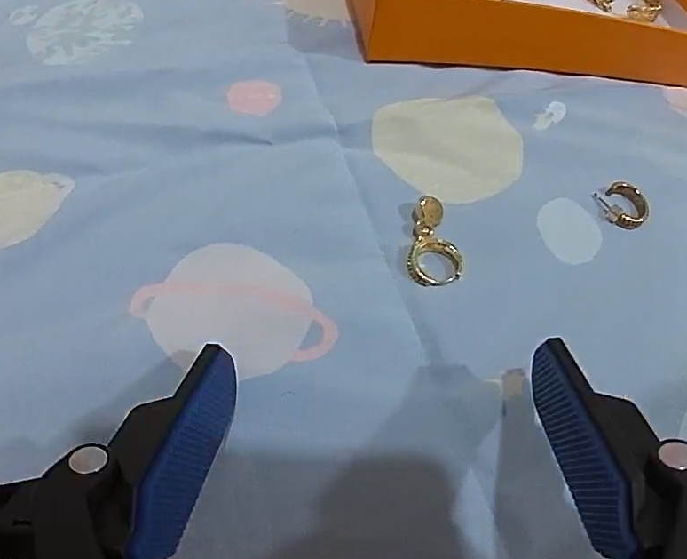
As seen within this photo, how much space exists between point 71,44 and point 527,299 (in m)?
0.19

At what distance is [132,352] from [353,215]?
74 mm

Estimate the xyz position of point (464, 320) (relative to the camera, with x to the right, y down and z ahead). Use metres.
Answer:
(0.032, 0.011, 0.145)

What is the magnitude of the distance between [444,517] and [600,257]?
0.314 ft

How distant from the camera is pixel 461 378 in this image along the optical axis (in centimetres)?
13.6

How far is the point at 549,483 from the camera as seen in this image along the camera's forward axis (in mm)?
122

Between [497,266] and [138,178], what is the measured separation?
11.1cm

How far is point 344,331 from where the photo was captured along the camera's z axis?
0.457 ft

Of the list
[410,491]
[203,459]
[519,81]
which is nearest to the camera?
[203,459]

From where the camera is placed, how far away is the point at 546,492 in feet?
0.40

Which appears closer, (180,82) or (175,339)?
(175,339)

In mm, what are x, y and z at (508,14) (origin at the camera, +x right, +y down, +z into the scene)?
(62, -99, 181)

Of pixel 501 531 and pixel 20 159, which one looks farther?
pixel 20 159

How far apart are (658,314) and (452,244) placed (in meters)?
0.07

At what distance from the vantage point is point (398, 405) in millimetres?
131

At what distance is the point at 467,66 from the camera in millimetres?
203

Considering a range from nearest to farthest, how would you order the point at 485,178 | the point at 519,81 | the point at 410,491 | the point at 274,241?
the point at 410,491 < the point at 274,241 < the point at 485,178 < the point at 519,81

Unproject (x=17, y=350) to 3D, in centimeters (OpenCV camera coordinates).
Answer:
(-8.5, 2.1, 12.4)

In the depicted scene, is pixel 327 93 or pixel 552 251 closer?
pixel 552 251

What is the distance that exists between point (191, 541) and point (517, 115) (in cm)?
17.6

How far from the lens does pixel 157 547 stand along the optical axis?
2.86 inches

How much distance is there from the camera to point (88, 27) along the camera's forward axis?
0.634ft

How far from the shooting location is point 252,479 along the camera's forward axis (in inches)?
4.62
